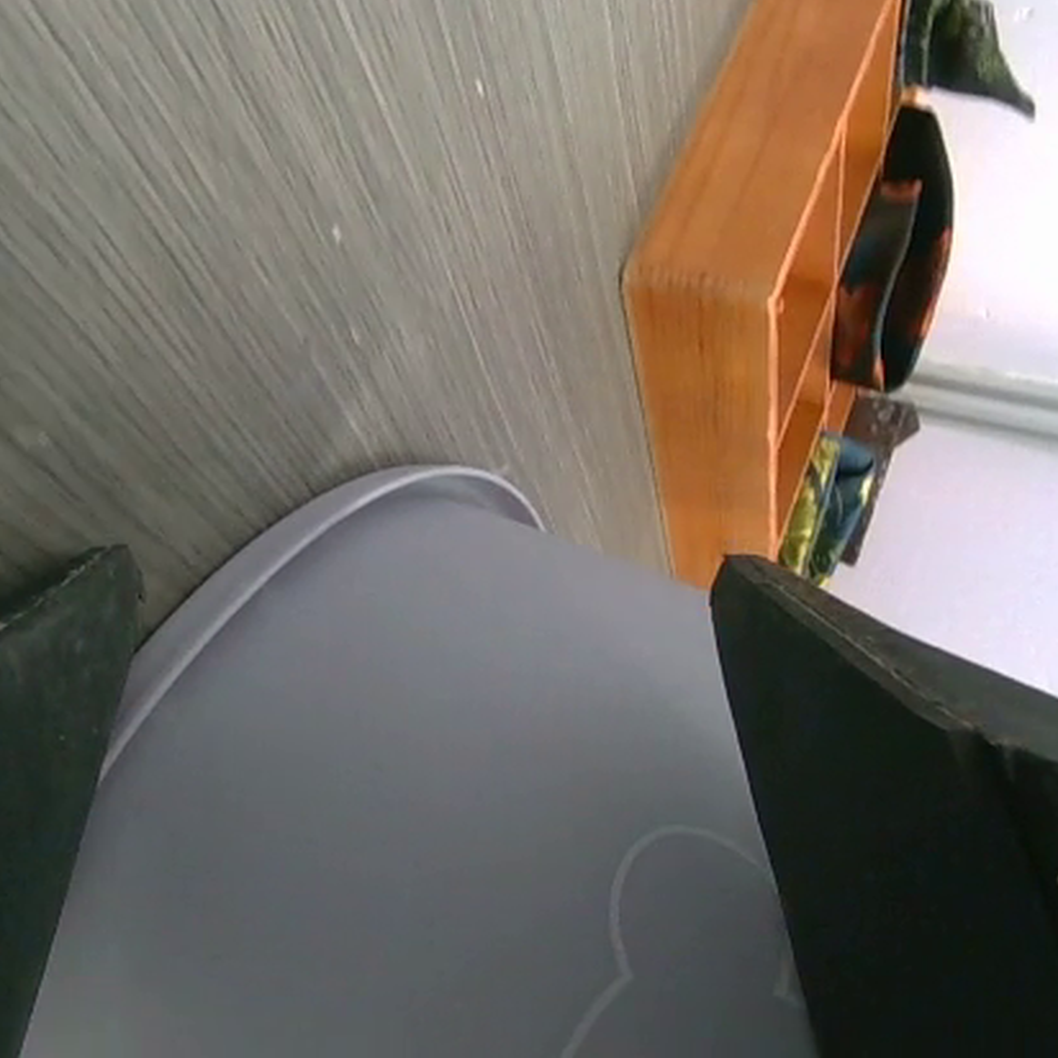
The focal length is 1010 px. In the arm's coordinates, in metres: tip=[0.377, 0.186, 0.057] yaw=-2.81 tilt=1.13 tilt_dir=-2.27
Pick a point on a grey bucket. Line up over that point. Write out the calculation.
Grey bucket: pixel (424, 802)
Spot straight below the gripper: (196, 513)
Gap right in the image ≈ -0.013 m, ignoring height (the point only appears right of the landing spot because of the viewpoint)
Gap up in the image ≈ -0.029 m
Image right, in the arm's axes = (cos(yaw), sin(yaw)) = (cos(-2.81), sin(-2.81)) = (-0.946, -0.326)
Image up, in the arm's axes = (-sin(yaw), cos(yaw)) = (0.326, -0.946)
Move = gap right × image right + gap up × image up = -0.013 × (-0.946, -0.326) + (-0.029) × (0.326, -0.946) = (0.003, 0.032) m
New position = tip + move = (0.377, 0.186) + (0.003, 0.032) = (0.380, 0.218) m
Length of the move = √(0.003² + 0.032²) = 0.032 m
Already lined up (within 0.02 m)? 0.032 ≥ 0.02, so no
